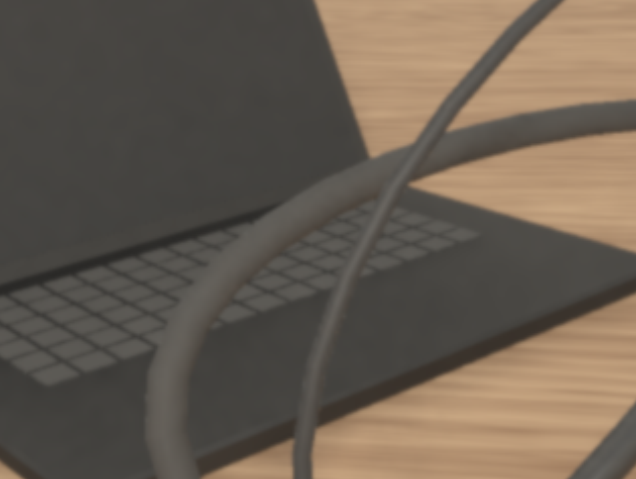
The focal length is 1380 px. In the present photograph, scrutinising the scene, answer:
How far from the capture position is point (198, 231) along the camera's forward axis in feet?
2.553

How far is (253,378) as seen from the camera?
591 millimetres

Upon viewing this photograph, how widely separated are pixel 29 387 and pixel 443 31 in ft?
2.770

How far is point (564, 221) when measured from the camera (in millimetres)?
799

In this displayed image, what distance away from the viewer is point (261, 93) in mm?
830

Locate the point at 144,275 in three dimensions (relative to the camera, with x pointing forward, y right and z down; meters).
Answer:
(0.713, -0.089, 0.019)

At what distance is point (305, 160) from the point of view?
837mm

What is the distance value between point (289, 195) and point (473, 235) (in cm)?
13.1

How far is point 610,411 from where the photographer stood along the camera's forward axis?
1.876 feet

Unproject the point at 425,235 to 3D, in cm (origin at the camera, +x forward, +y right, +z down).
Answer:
(74.9, 5.8, -0.2)

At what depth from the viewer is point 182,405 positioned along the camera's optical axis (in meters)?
0.325

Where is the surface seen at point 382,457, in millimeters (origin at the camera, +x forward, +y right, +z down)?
(545, 25, 85)

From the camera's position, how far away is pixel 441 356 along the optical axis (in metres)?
0.606

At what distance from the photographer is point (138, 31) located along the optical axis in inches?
31.20
